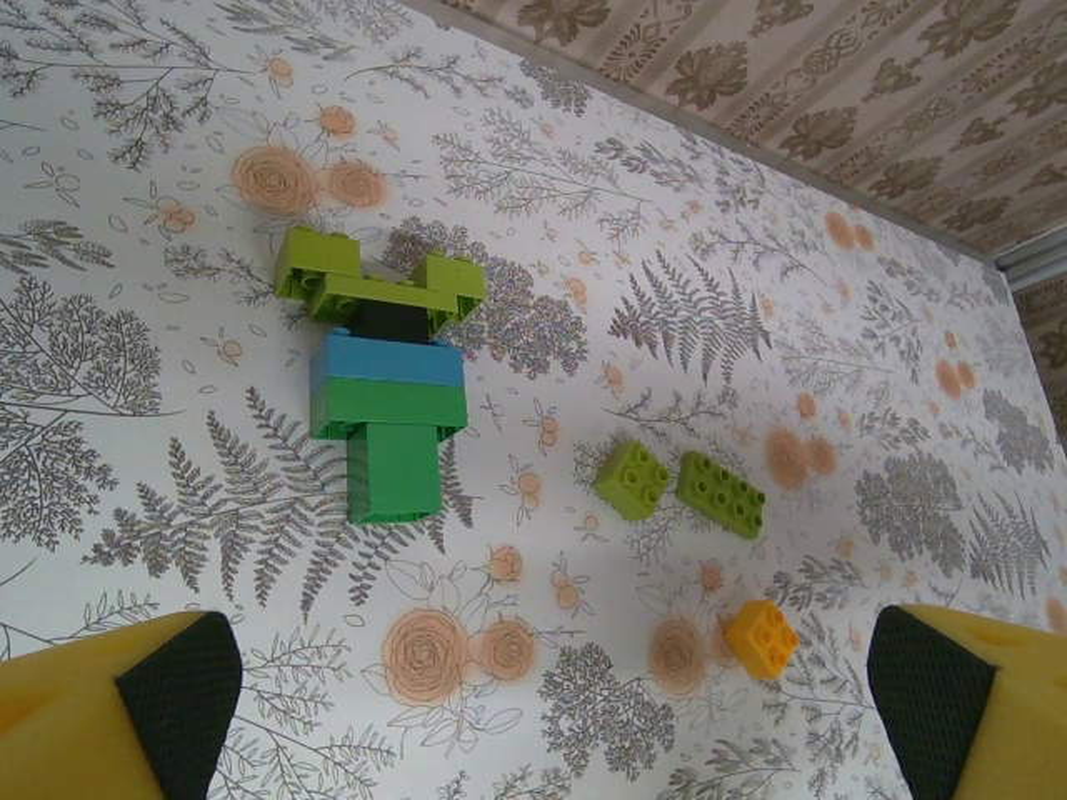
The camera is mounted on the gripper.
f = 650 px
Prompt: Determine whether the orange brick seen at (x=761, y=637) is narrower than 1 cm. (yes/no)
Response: No

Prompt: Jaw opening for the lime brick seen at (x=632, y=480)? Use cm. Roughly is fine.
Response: 4 cm

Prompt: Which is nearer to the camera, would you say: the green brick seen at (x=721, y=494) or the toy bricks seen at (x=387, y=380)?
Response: The toy bricks

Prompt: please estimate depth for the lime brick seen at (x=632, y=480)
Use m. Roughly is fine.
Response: 0.36 m

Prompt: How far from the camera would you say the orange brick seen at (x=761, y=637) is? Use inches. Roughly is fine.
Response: 14 in

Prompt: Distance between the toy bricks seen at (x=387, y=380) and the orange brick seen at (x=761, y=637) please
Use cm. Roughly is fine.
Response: 25 cm

